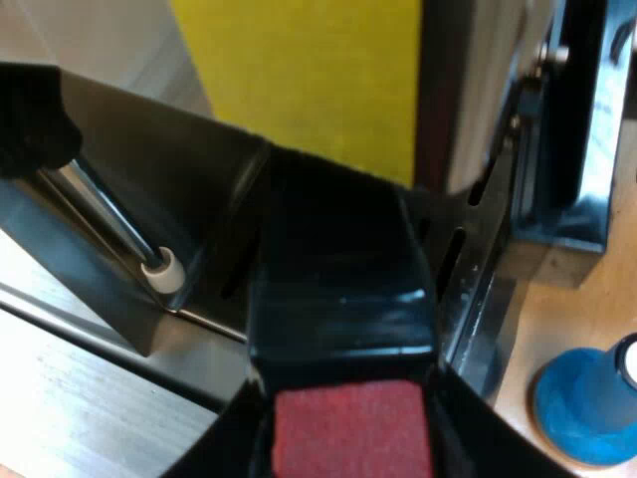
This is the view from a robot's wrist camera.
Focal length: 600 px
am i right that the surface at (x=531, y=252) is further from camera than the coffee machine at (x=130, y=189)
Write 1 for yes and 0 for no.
0
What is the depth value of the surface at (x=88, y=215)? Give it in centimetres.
17.9 centimetres
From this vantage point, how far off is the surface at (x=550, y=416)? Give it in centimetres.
26.0 centimetres
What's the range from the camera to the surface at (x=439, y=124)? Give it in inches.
2.2 inches
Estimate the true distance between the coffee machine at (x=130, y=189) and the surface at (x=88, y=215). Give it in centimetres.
2.7 centimetres
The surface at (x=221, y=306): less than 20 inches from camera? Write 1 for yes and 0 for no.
1
